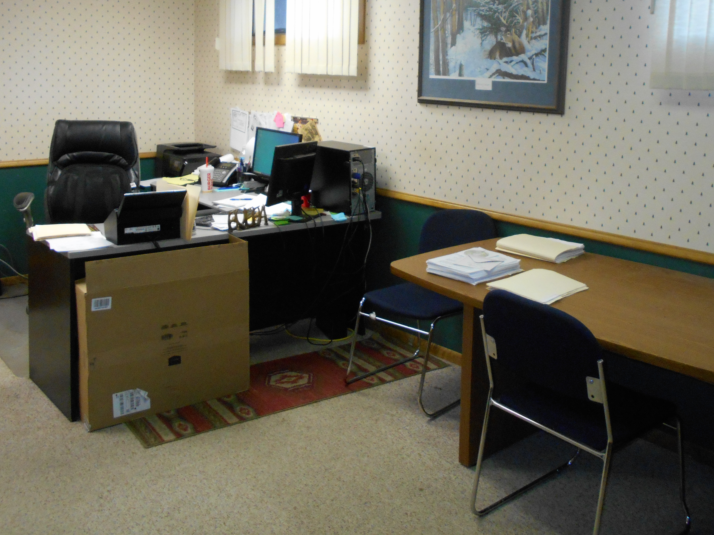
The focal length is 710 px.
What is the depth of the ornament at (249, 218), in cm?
335.5
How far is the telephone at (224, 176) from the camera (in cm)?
485.2
